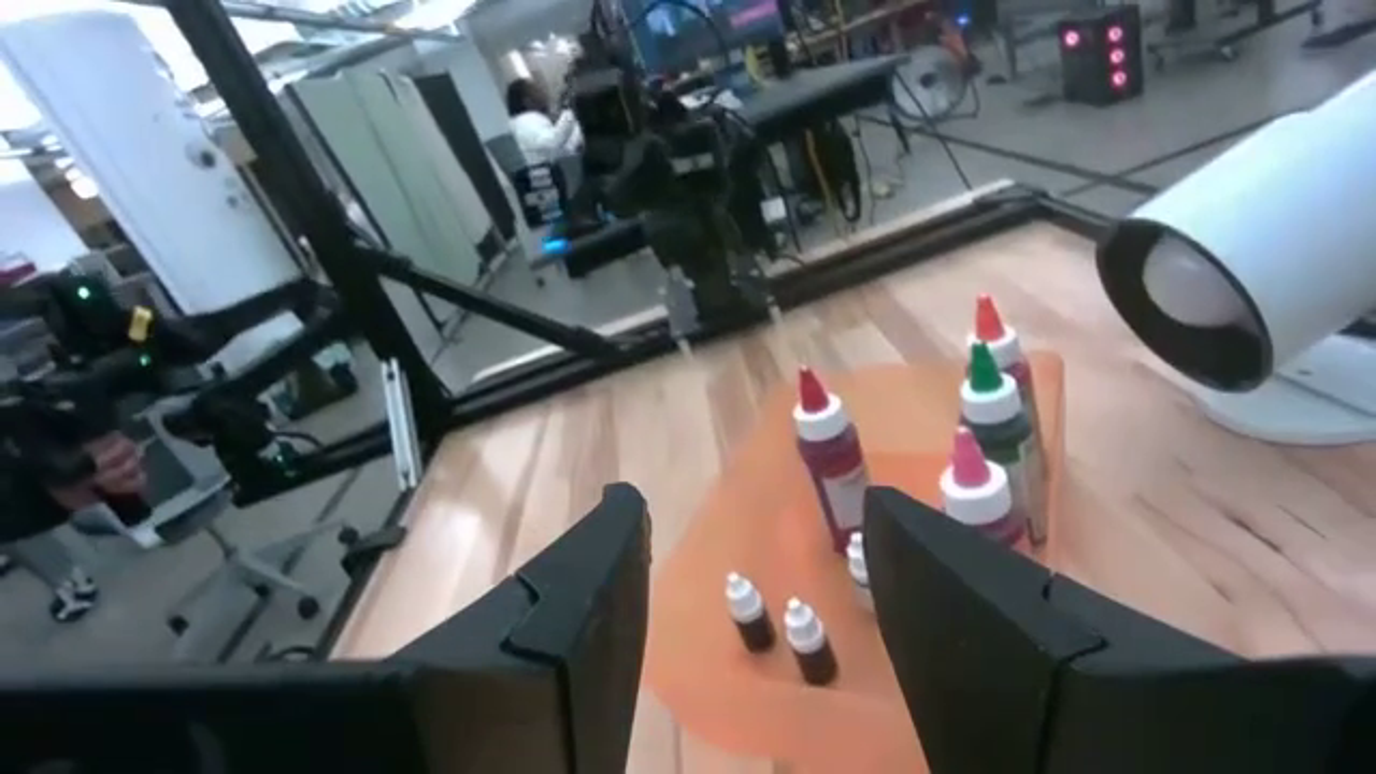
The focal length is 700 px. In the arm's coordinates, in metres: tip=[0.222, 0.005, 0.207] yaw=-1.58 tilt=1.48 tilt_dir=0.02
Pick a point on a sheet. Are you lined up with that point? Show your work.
Sheet: at (710, 624)
Where the gripper would land if lowered vertically: below the picture
Offset right in the picture ≈ -0.067 m
Offset up in the picture ≈ 0.205 m
Picture right, in the arm's axes = (cos(yaw), sin(yaw)) = (cos(-1.58), sin(-1.58)) = (-0.009, -1.000)
Picture up, in the arm's axes = (-sin(yaw), cos(yaw)) = (1.000, -0.009)
Move = offset right * picture right + offset up * picture up = -0.067 * (-0.009, -1.000) + 0.205 * (1.000, -0.009) = (0.206, 0.065) m
Goal = tip + move = (0.222, 0.005) + (0.206, 0.065) = (0.428, 0.070) m
Length of the move = sqrt(0.206^2 + 0.065^2) = 0.216 m
Lined up (within 0.02 m)? 0.216 >= 0.02, so no
